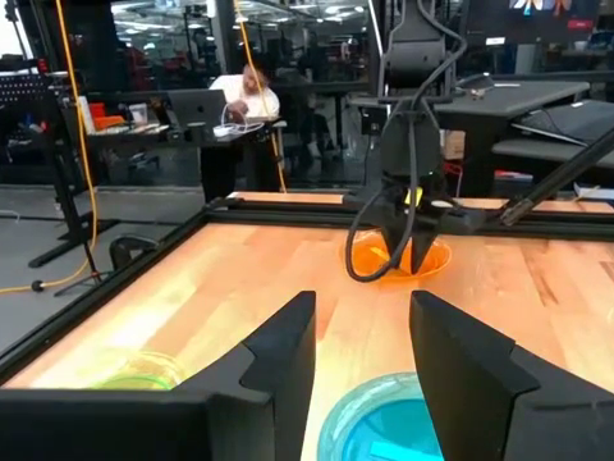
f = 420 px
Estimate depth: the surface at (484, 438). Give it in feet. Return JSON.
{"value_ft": 0.2}

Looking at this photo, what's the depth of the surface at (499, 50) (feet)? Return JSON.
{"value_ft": 3.1}

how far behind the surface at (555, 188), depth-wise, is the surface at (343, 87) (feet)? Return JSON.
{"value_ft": 9.0}

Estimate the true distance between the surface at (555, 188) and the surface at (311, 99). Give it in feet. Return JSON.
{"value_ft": 9.9}

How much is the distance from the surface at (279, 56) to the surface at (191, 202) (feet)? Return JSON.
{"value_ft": 4.5}

